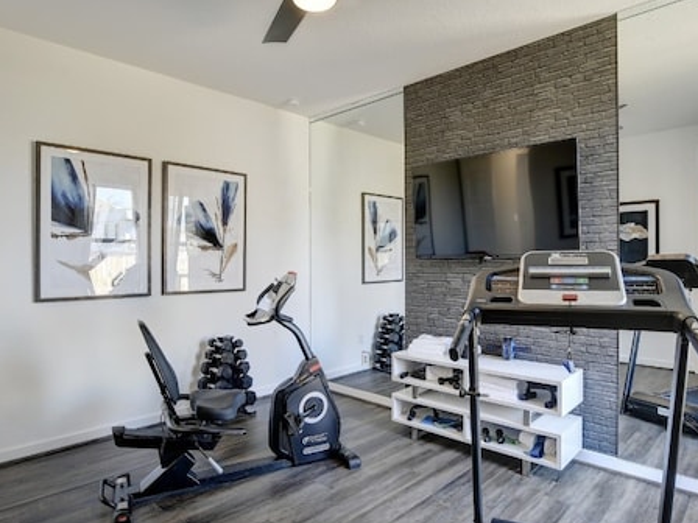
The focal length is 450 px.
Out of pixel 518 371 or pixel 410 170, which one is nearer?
pixel 518 371

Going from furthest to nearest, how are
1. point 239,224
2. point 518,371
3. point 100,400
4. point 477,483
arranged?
point 239,224
point 100,400
point 518,371
point 477,483

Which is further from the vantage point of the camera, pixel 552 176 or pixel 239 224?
pixel 239 224

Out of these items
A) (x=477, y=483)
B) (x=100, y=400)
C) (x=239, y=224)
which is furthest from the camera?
(x=239, y=224)

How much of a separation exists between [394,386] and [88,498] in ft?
8.39

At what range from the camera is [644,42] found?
2678mm

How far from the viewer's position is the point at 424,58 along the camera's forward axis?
11.1ft

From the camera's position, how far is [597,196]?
2811 mm

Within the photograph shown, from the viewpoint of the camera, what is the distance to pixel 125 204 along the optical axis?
11.6 ft

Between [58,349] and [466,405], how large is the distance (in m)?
2.93

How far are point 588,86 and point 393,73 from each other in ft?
5.02

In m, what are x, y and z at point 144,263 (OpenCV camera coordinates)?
(-1.64, 0.02, 3.63)

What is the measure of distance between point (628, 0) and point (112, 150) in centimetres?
365

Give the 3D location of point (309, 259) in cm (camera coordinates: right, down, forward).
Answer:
(-42, -3, 482)

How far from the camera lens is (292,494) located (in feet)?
8.39

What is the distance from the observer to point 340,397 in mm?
4402

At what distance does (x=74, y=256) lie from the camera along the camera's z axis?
3289mm

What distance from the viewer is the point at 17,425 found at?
10.1 ft

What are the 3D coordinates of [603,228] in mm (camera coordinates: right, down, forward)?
(1627, -214, 2787)

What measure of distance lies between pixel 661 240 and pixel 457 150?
1578 mm

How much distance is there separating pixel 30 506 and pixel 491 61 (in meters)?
4.10

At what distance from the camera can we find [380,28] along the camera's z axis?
2.93 meters
